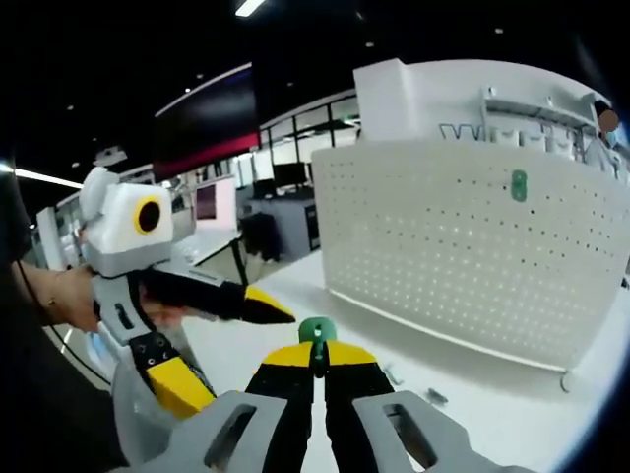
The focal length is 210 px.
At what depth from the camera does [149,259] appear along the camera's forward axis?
12.4cm

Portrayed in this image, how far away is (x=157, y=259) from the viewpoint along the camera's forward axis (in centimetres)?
13.6

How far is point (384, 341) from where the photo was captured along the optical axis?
1.240ft

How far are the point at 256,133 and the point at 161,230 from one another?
0.582 m

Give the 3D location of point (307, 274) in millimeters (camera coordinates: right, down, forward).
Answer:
(-36, 100, 683)

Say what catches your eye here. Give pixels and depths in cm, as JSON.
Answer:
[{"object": "white perforated mounting plate", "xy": [472, 257], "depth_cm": 27.1}]

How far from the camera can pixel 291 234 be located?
2660mm

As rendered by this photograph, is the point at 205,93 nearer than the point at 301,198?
Yes

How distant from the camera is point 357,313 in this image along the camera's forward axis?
1.551ft

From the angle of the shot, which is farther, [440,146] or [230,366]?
[230,366]

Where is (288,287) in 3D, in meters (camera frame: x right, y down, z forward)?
(-0.090, 0.131, 0.621)

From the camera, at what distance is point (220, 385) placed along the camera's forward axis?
0.967ft

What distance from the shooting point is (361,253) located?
0.447m

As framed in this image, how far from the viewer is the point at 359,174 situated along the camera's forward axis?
38.4cm

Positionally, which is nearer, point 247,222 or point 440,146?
point 440,146

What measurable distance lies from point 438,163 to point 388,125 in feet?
8.461

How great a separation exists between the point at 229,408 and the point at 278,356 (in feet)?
0.136

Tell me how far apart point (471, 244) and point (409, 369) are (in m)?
0.240
